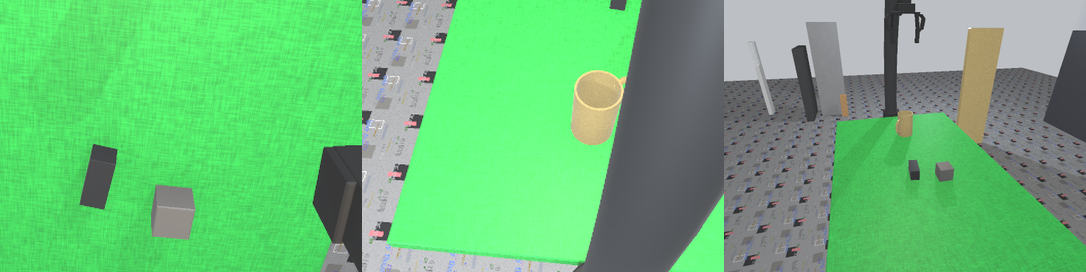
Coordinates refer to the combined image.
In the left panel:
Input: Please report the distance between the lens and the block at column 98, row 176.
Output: 52.6 cm.
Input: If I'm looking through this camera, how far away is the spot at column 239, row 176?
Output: 58.2 cm.
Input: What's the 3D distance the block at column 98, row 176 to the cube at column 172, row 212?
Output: 9.5 cm.
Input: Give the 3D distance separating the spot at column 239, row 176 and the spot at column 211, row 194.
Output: 4.2 cm.
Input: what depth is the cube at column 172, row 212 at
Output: 54.4 cm.
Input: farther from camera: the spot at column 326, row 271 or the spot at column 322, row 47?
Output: The spot at column 326, row 271.
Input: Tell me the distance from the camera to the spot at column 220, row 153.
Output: 56.4 cm.
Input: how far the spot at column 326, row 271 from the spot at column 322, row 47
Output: 130.0 cm.
